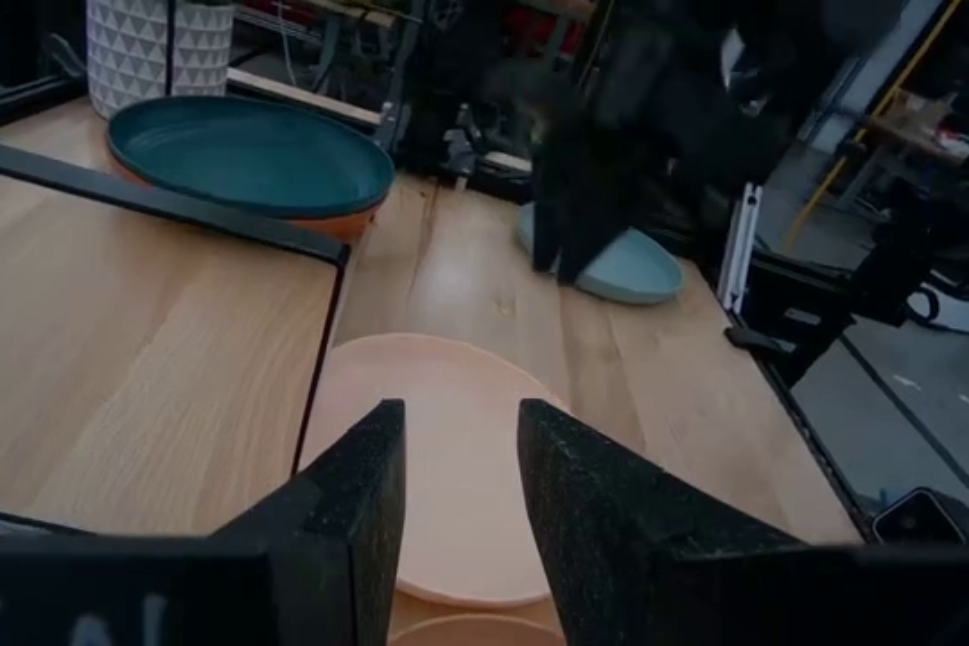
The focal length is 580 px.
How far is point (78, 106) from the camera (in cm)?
60.4
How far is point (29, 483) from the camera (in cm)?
21.6
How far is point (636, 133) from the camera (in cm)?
32.6
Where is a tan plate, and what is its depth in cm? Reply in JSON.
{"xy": [471, 558], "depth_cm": 29.9}
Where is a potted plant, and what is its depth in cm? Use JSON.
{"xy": [203, 26], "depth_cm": 57.1}
